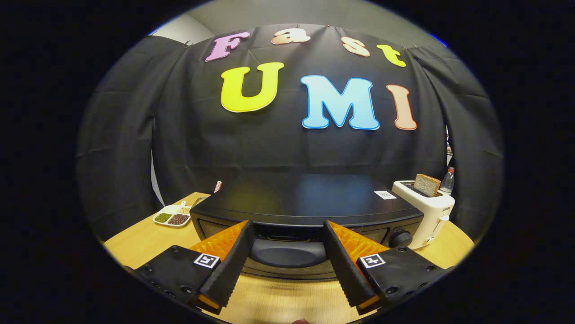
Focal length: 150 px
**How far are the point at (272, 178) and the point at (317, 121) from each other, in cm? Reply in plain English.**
The point at (317, 121) lies at a distance from the point at (272, 178) of about 41.0 centimeters.

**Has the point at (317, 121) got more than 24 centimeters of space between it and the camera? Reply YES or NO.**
YES

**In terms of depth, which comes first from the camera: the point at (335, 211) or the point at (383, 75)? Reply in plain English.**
Between the point at (383, 75) and the point at (335, 211), the nearer to the camera turns out to be the point at (335, 211).

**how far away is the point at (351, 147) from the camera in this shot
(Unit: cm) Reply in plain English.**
The z-distance from the camera to the point at (351, 147) is 59.9 centimeters.

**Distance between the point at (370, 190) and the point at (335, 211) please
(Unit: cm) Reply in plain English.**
The estimated distance from the point at (335, 211) to the point at (370, 190) is 10.4 centimeters.

